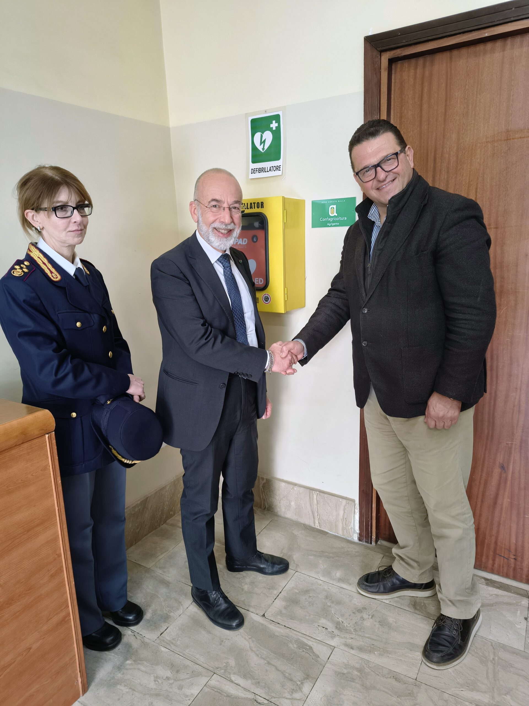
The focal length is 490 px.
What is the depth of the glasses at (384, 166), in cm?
150.0
